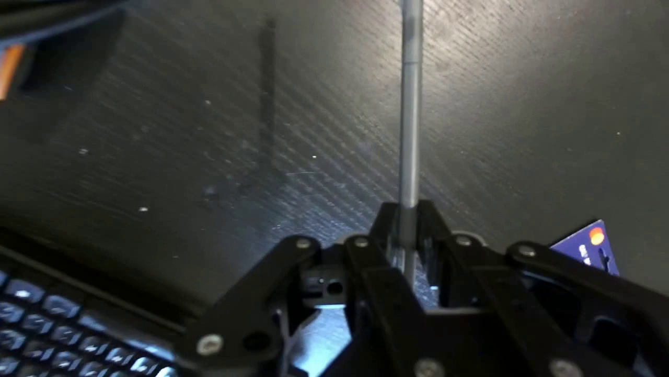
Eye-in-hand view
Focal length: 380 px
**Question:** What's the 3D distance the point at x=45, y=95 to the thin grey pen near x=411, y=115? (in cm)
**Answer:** 23.4 centimetres.

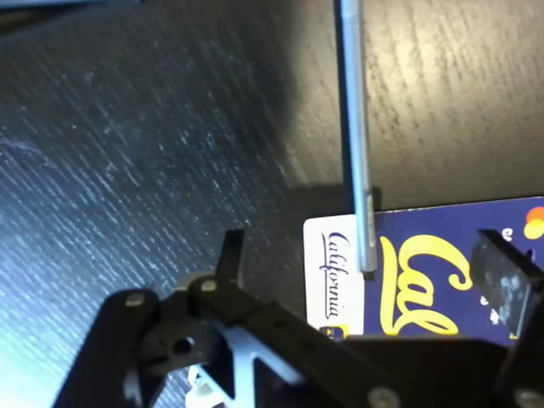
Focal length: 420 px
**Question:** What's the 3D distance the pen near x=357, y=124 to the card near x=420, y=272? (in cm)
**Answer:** 8.9 centimetres.

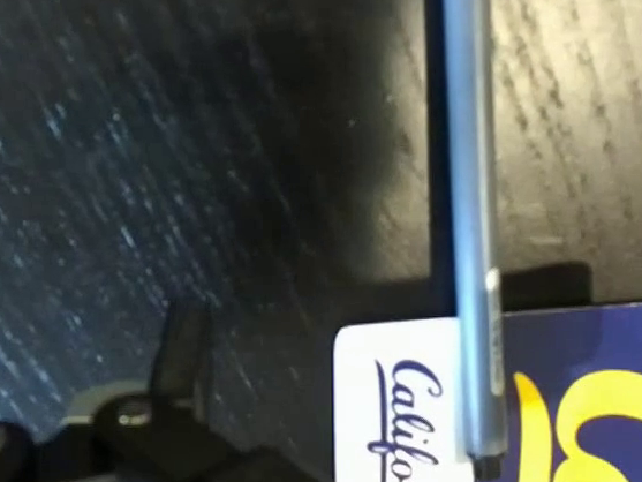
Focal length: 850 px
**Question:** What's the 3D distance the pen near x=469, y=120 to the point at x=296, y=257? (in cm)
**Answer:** 4.2 centimetres.

